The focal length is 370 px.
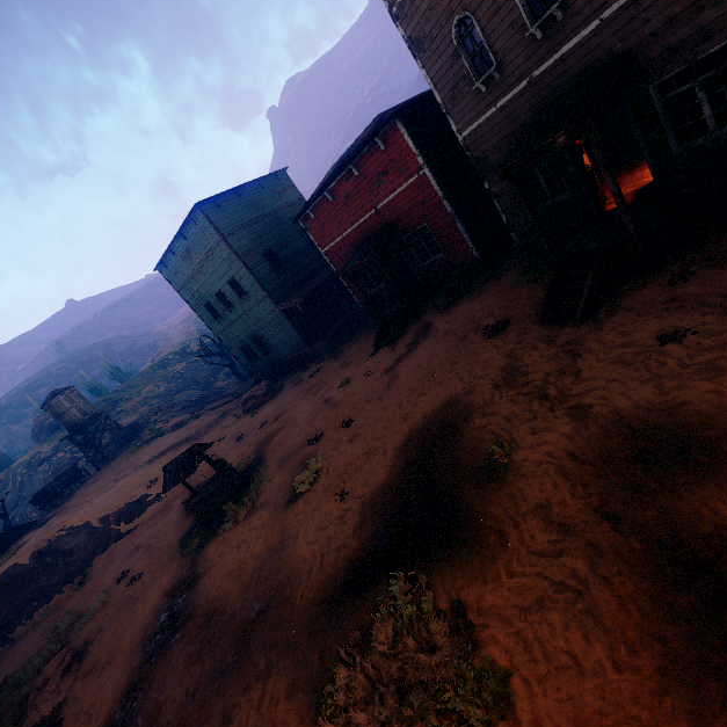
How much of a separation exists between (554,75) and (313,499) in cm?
1200

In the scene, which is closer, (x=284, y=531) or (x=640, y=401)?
(x=640, y=401)

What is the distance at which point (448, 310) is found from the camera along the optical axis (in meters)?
14.4

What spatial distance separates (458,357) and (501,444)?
466 centimetres

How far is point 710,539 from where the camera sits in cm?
392

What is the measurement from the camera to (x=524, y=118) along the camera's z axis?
1024cm

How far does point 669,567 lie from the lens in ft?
12.9

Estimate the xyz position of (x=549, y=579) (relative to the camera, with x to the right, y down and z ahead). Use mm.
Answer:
(2264, 2638, 4551)

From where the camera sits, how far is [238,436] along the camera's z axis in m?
20.2

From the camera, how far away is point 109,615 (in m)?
11.7

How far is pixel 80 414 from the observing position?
2831cm

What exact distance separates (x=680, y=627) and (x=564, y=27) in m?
11.1

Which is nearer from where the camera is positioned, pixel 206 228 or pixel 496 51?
pixel 496 51

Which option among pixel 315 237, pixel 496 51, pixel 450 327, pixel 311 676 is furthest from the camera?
pixel 315 237

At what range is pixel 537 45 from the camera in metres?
8.85

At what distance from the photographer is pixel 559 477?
559 centimetres

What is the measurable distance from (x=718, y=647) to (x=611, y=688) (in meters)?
0.98

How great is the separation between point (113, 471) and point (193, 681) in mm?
24828

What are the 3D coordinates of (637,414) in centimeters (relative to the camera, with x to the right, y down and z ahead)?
(415, 78, 566)

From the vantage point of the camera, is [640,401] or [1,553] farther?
[1,553]

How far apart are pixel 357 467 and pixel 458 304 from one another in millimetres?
7744

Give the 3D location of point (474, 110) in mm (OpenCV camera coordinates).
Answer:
(3358, -7639, 11228)

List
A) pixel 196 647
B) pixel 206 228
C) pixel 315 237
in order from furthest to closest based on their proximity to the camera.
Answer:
pixel 206 228, pixel 315 237, pixel 196 647
